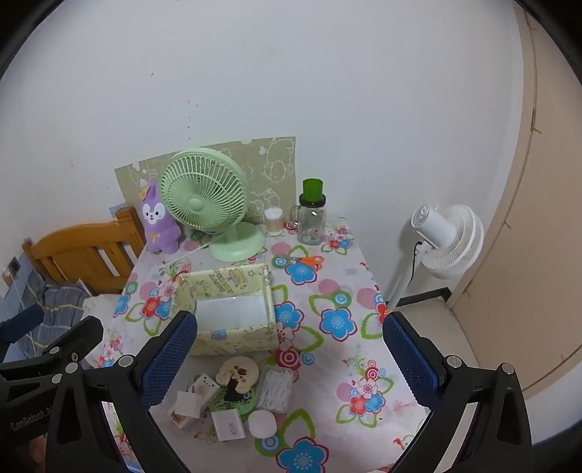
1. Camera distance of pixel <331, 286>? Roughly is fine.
Approximately 21 inches
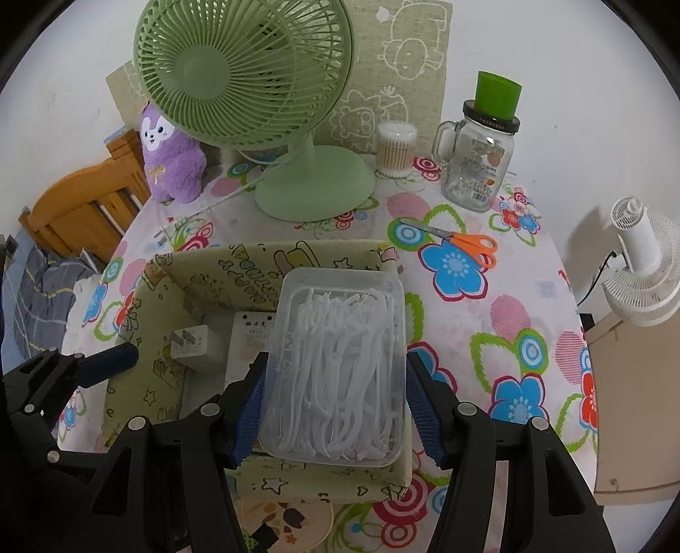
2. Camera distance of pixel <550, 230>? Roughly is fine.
Approximately 19 inches
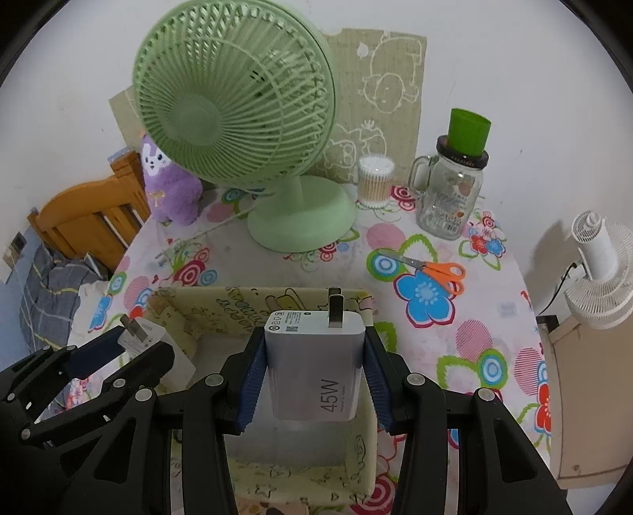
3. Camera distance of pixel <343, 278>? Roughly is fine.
Approximately 12 inches
